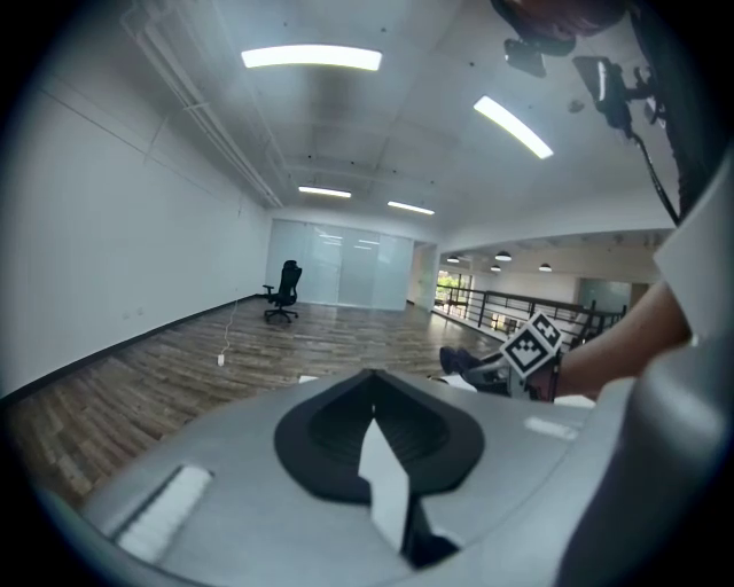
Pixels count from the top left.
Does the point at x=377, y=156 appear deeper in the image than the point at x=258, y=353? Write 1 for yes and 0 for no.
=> 1
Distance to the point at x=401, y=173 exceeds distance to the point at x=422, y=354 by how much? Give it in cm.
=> 129 cm, approximately.
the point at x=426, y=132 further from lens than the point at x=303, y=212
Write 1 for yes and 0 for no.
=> 0
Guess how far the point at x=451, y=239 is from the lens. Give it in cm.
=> Somewhere near 452 cm.
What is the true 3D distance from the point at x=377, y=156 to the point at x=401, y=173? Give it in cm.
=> approx 75 cm
